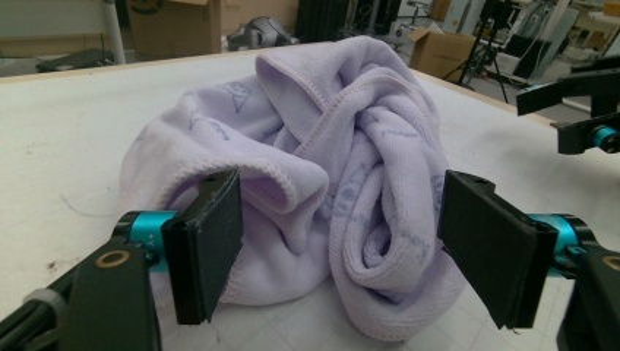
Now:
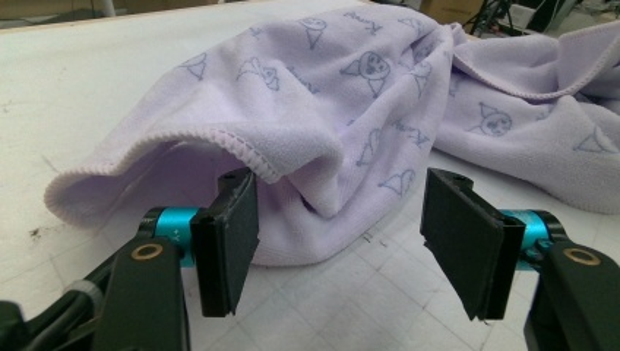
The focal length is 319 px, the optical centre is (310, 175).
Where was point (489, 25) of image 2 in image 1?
[477, 71]
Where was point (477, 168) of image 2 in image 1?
hidden
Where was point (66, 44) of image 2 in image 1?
[84, 91]
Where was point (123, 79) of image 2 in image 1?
[135, 124]
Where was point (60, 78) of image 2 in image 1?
[78, 122]
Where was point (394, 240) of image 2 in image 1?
hidden
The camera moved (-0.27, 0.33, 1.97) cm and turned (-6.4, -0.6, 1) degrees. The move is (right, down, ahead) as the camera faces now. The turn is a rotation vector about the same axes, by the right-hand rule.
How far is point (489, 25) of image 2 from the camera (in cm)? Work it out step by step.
In image 1: (477, 71)
Lens distortion: small
Without the rotation = (477, 71) rotated by (6.4, 0.6, -1) degrees = (487, 26)
Disparity in x = 487 - 489 = -2 px, too small to triangulate
Depth ≈ 258.5 cm
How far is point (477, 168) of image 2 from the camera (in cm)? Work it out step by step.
In image 1: hidden, so can't triangulate
Depth ≈ 20.9 cm
